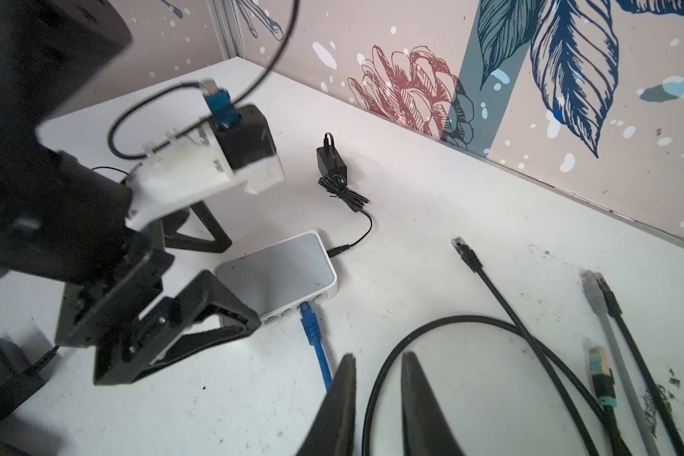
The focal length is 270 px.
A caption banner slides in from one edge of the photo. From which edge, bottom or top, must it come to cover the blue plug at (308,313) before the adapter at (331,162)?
Bottom

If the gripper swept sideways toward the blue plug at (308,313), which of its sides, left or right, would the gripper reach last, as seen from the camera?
Left

